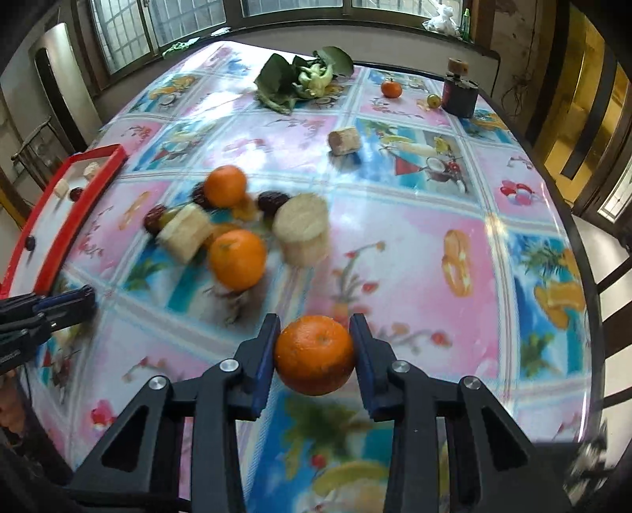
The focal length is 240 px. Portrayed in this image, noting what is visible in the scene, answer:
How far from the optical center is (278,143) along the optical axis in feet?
0.77

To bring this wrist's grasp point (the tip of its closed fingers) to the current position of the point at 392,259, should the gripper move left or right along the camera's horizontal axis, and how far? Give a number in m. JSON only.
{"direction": "right", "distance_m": 0.050}

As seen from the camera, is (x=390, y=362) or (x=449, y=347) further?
(x=449, y=347)

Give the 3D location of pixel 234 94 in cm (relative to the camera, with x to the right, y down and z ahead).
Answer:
(-13.9, -29.5, 34.1)

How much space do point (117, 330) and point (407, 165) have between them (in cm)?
28.4

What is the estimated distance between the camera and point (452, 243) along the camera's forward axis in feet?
0.51

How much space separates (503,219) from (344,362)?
186 mm

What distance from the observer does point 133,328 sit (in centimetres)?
13.5

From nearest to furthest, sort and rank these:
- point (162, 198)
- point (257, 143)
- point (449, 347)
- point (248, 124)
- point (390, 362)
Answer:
1. point (390, 362)
2. point (449, 347)
3. point (162, 198)
4. point (257, 143)
5. point (248, 124)

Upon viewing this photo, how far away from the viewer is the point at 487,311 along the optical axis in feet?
0.41

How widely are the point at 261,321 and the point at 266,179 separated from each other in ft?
0.41

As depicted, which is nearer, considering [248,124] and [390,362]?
[390,362]

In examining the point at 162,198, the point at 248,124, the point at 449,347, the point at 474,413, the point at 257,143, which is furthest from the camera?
the point at 248,124

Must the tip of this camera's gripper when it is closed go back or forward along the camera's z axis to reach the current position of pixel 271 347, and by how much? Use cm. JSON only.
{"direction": "back", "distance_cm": 3.6}

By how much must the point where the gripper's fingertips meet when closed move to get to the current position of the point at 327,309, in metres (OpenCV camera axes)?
(0.007, -0.008, 0.009)

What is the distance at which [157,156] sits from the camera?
0.26 metres

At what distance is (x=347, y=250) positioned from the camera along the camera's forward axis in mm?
159

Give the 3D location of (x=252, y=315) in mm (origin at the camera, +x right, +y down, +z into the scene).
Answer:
(-36, 33, 139)

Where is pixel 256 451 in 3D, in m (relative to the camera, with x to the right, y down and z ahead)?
(-0.030, 0.101, 0.096)

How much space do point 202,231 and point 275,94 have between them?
27.2cm

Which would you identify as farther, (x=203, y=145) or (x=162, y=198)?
(x=203, y=145)

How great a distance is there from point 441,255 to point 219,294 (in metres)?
0.15

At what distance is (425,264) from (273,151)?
178 millimetres

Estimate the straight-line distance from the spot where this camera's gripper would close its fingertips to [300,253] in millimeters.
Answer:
43

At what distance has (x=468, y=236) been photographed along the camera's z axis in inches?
6.17

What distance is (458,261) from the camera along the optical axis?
0.481ft

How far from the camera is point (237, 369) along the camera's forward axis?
0.07 metres
